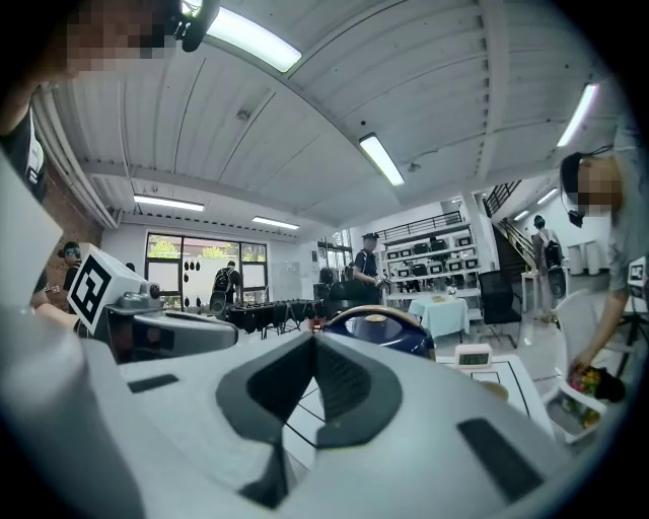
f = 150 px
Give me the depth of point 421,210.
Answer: About 6.89 meters.
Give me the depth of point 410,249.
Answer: About 2.82 meters.
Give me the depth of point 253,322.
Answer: About 1.59 meters.
